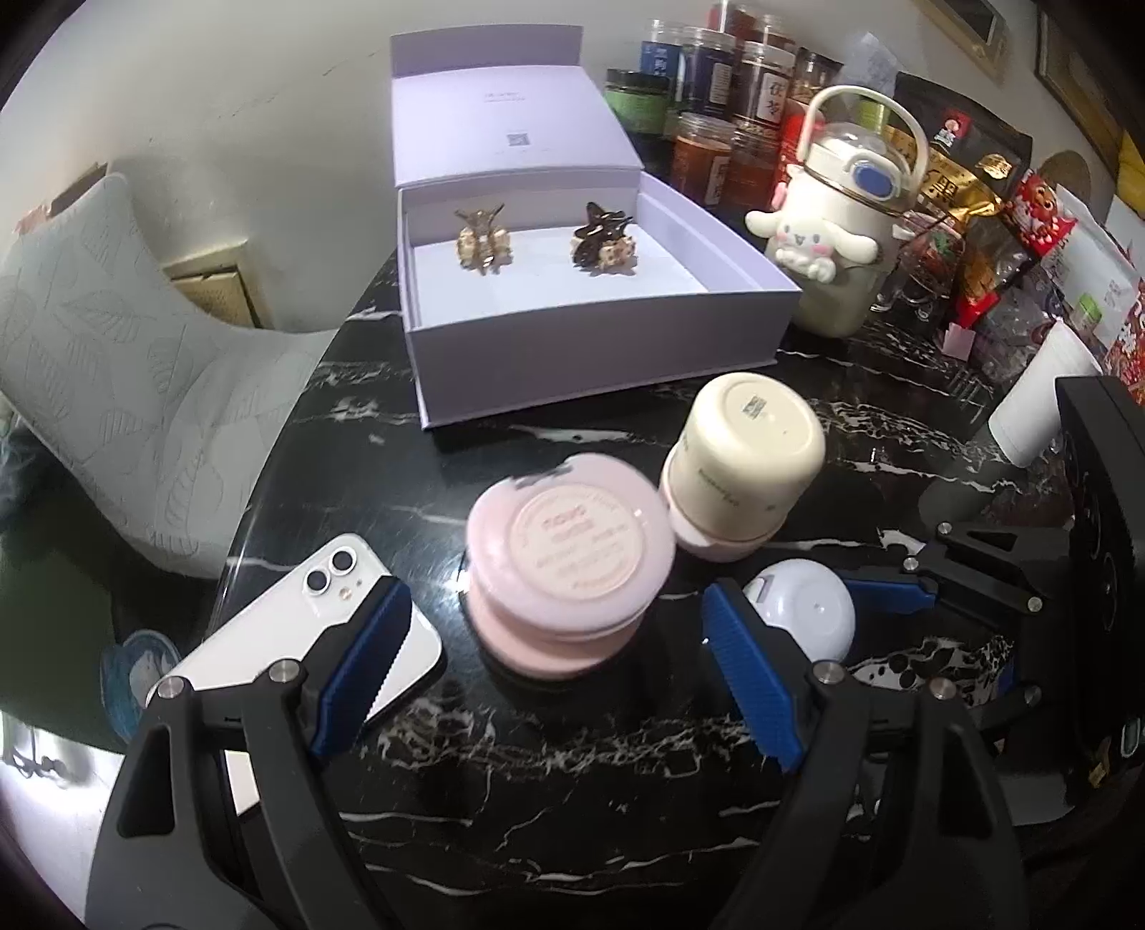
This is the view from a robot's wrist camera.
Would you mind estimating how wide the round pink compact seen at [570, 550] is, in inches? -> Around 2.3 inches.
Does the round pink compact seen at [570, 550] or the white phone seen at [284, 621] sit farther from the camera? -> The white phone.
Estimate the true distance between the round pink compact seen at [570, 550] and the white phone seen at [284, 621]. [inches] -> Around 4.9 inches.
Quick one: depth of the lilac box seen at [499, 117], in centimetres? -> Around 32.6 centimetres.
